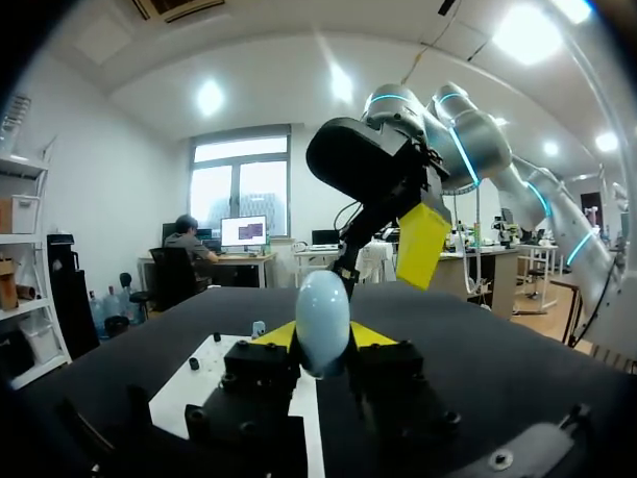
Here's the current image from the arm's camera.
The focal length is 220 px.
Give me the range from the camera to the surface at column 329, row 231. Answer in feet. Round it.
In this image, the depth of the surface at column 329, row 231 is roughly 8 feet.

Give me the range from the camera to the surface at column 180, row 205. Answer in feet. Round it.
In this image, the depth of the surface at column 180, row 205 is roughly 9 feet.

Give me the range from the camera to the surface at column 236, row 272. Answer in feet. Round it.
In this image, the depth of the surface at column 236, row 272 is roughly 7 feet.

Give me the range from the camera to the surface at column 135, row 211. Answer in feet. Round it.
In this image, the depth of the surface at column 135, row 211 is roughly 6 feet.

